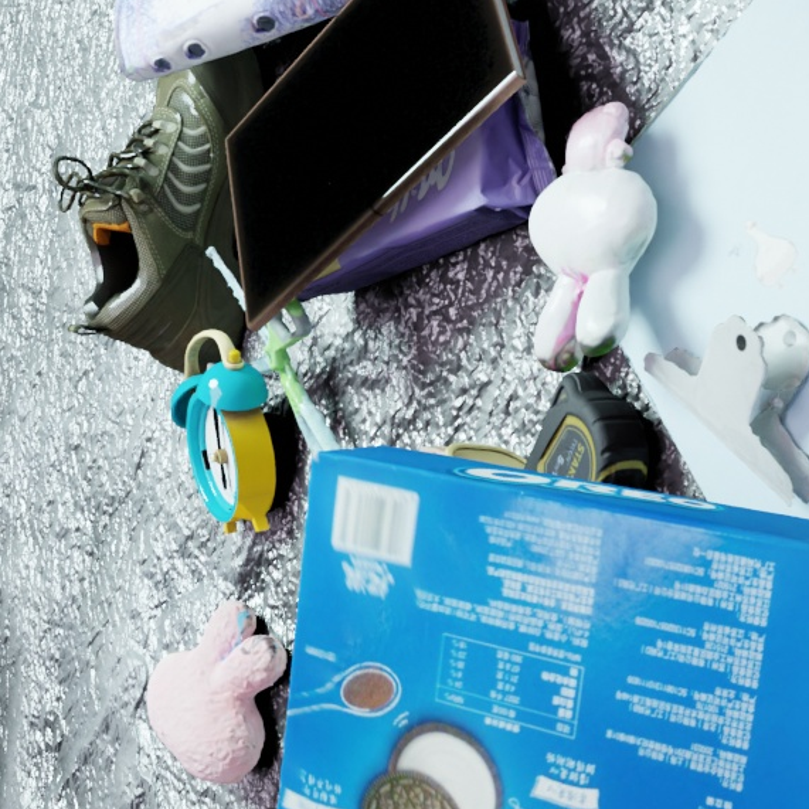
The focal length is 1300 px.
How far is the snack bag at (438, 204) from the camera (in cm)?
70.2
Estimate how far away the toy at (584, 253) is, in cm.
59.4
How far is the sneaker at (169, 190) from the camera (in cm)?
85.1
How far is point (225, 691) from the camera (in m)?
0.787
